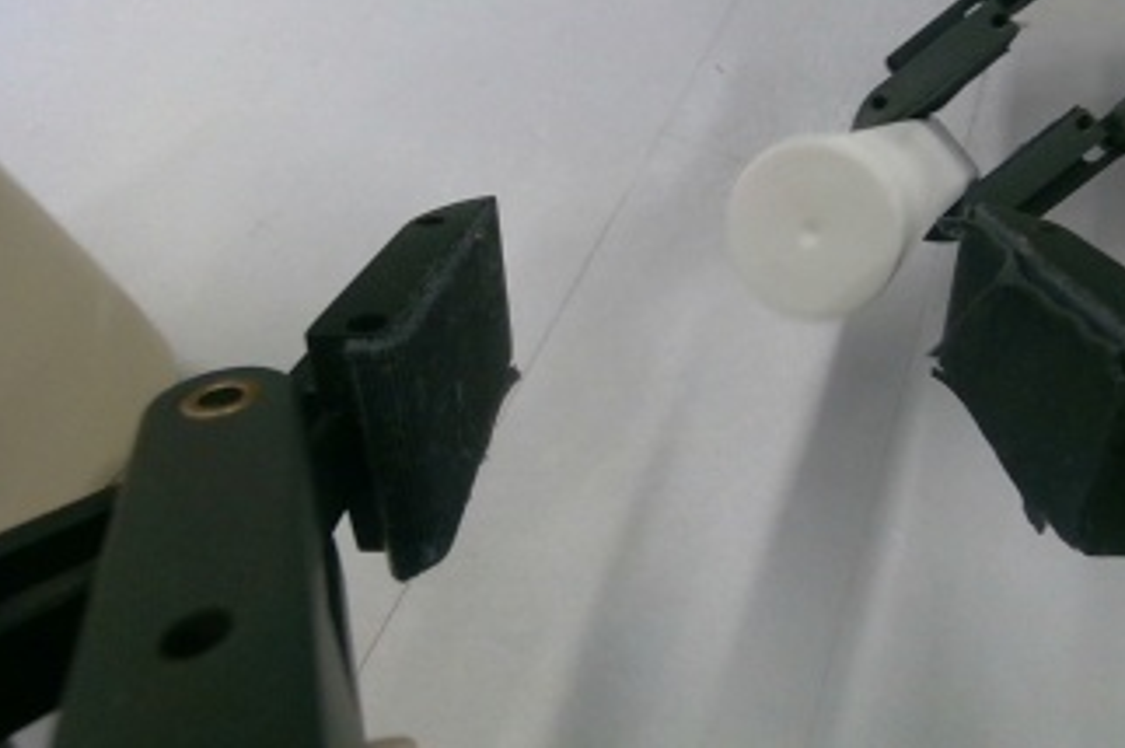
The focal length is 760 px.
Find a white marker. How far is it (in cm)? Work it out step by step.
Pixel: (840, 197)
Opposite edges: (781, 143), (900, 262)
Size in pixels = √((900 - 781)² + (262 - 143)²) = 168 px
Real size ≈ 2.4 cm
Distance = focal length × real size / size in pixels = 760 × 2.4 / 168 = 10.9 cm
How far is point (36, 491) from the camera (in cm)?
14.5
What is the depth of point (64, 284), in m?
0.137
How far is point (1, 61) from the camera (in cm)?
23.0
